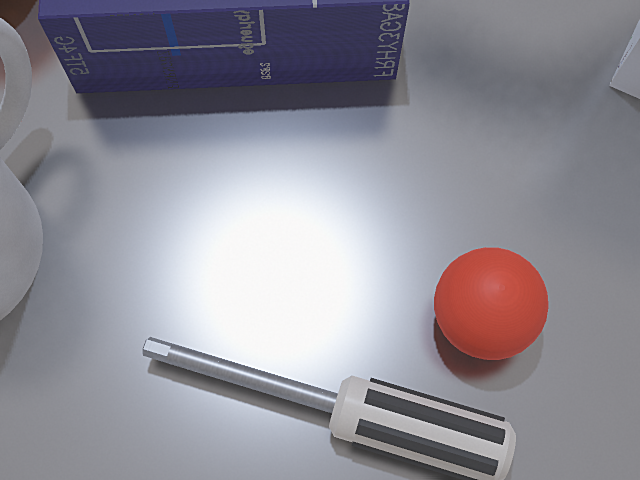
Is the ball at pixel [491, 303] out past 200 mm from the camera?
yes
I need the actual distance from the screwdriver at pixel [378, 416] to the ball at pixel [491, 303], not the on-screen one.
around 58 mm
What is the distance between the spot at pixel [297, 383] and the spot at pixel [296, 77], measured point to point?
around 136 mm
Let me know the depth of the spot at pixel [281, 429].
around 339 mm
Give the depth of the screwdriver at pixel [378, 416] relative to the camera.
around 317 mm
